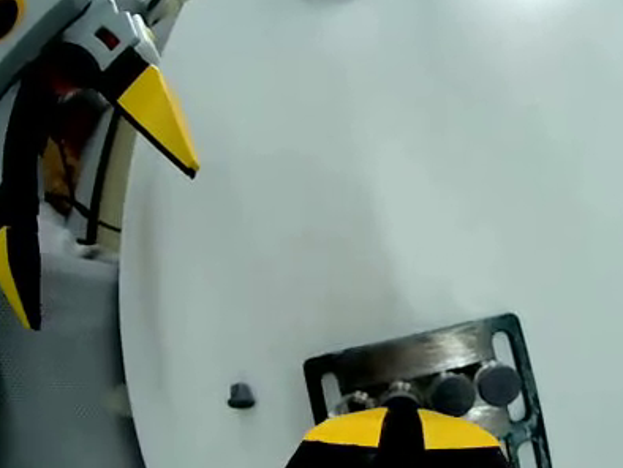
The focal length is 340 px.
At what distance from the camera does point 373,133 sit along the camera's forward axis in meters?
0.25

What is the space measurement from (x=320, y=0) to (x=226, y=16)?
144mm

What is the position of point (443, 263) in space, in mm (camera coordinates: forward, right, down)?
(202, 84, 19)

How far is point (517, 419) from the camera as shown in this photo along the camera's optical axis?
0.15 metres

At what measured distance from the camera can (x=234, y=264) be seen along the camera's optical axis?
9.71 inches

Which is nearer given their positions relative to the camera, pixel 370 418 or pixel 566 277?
pixel 370 418

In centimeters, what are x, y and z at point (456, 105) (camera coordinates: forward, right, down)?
(24.4, 11.4, -10.9)

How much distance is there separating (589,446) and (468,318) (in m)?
0.13

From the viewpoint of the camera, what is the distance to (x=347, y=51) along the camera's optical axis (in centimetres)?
30.2

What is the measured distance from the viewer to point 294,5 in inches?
14.52

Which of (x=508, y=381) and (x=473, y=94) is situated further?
(x=473, y=94)

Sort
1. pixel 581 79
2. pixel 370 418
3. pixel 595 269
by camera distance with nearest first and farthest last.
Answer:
pixel 370 418 < pixel 595 269 < pixel 581 79

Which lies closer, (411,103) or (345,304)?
(345,304)

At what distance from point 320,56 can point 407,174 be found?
0.17 meters

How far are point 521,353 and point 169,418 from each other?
0.26 meters

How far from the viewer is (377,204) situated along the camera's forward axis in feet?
0.76

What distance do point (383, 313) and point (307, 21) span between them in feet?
1.11

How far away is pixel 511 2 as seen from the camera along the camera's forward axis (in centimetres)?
28.3

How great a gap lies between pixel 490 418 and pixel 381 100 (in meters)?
0.25

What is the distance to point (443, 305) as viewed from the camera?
193 millimetres

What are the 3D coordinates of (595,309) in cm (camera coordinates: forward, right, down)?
(15.8, 18.3, 4.9)

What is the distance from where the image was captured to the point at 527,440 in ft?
0.46

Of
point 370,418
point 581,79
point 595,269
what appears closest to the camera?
point 370,418
